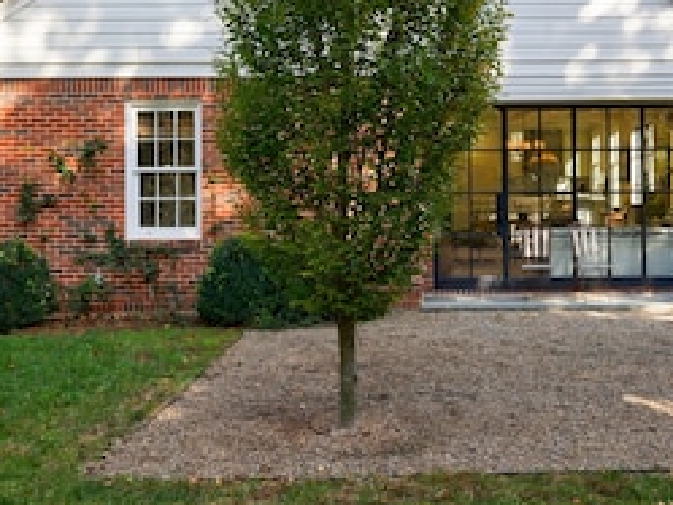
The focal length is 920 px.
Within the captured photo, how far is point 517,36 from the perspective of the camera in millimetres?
11518

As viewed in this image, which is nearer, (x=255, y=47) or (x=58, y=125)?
(x=255, y=47)

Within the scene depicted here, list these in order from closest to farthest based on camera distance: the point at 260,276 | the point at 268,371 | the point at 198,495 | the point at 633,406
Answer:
the point at 198,495 → the point at 633,406 → the point at 268,371 → the point at 260,276

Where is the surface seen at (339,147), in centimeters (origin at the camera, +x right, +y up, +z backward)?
(3, 70, -599)

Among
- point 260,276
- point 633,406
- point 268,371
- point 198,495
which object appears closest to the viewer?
point 198,495

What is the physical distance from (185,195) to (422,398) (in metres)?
5.64

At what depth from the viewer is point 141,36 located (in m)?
11.7

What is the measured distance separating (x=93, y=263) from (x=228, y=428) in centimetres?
565

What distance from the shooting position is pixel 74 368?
28.7 ft

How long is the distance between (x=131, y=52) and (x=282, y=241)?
6.41 metres

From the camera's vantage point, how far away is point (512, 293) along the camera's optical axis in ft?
41.4

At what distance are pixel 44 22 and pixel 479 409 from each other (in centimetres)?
783

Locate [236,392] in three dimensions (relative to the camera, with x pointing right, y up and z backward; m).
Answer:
(-0.80, -1.13, -7.85)

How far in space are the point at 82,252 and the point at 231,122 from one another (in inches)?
250

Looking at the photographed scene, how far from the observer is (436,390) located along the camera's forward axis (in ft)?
25.3

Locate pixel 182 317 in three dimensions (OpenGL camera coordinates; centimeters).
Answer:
(-186, -77, -1173)

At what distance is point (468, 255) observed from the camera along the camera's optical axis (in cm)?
1289

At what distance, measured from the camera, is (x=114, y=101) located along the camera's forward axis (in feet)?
38.8

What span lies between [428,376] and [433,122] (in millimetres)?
2987

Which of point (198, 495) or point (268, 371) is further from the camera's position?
point (268, 371)

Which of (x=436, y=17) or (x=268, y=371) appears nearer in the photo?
(x=436, y=17)

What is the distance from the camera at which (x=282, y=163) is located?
610cm

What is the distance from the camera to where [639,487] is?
517 centimetres
